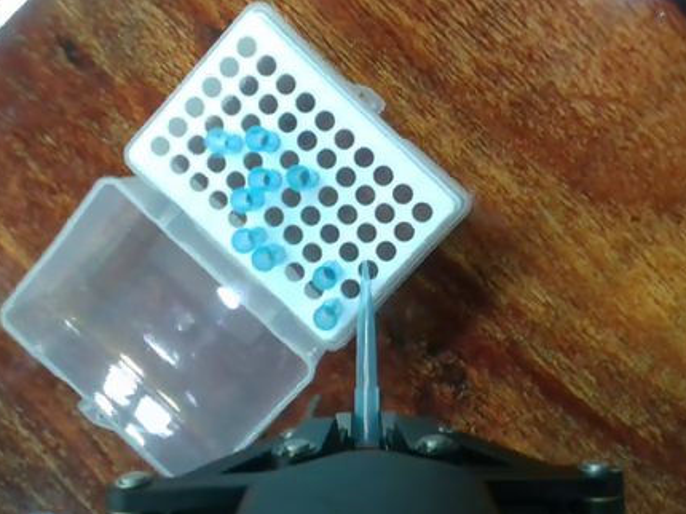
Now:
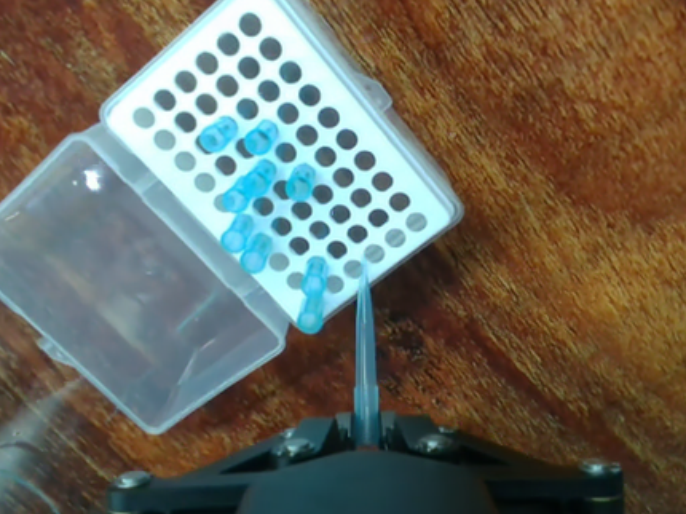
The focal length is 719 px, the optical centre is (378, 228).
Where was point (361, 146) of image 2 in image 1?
[358, 143]
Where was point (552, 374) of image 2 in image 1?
[612, 395]
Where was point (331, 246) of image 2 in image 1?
[342, 249]
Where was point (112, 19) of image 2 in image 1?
[140, 93]
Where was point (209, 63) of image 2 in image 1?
[214, 86]
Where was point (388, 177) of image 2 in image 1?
[388, 171]
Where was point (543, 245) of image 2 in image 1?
[570, 249]
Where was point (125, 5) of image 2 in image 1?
[150, 79]
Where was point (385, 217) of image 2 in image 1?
[391, 212]
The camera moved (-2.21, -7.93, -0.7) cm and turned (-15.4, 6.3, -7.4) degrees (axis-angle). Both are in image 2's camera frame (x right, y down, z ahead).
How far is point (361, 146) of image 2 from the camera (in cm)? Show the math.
Match in image 1: (358, 143)
Lens distortion: small
With the camera's turn undone = (358, 143) rotated by (15.4, -6.3, 7.4) degrees = (299, -73)
Disparity in y = -73 - 146 = -219 px
Pixels from centre = -73 - 228 = -301 px
Depth = (focal length · move down - pixels from centre · move ahead) / disparity = (719 · (-7.93) - (-301) · (-0.7)) / (-219) = (-5701.67 - 210.7) / (-219) = -5912.37 / (-219) = 27.0 cm
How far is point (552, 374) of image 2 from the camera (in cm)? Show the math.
Match in image 1: (612, 395)
Lens distortion: small
With the camera's turn undone = (612, 395) rotated by (15.4, -6.3, 7.4) degrees = (512, 219)
Disparity in y = 219 - 374 = -155 px
Pixels from centre = 219 - 228 = -9 px
Depth = (focal length · move down - pixels from centre · move ahead) / disparity = (719 · (-7.93) - (-9) · (-0.7)) / (-155) = (-5701.67 - 6.3) / (-155) = -5707.97 / (-155) = 36.8 cm
